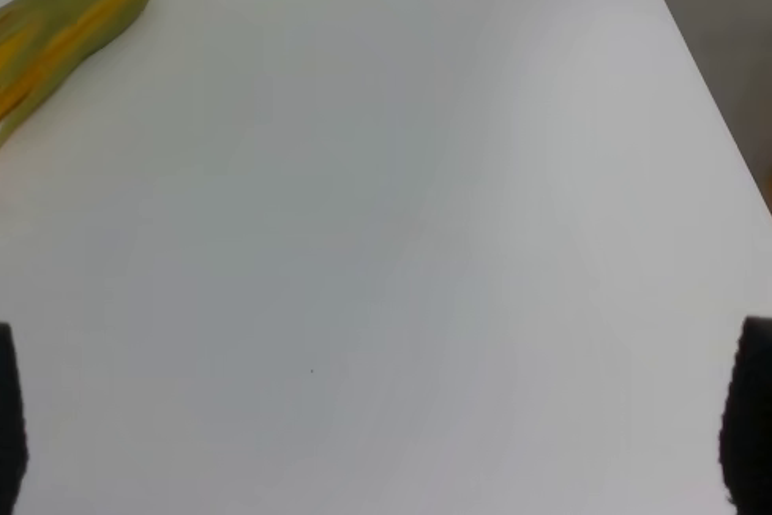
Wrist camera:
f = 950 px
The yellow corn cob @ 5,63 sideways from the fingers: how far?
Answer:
left 0.177 meters
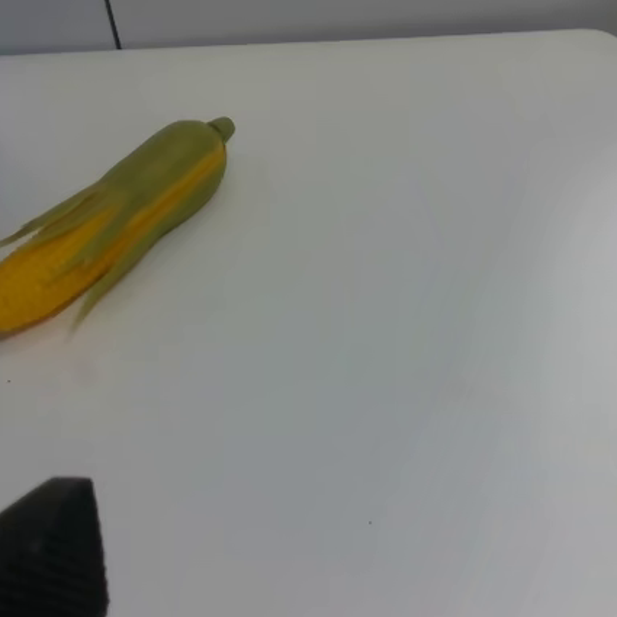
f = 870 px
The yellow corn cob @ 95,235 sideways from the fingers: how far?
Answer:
left 0.174 meters
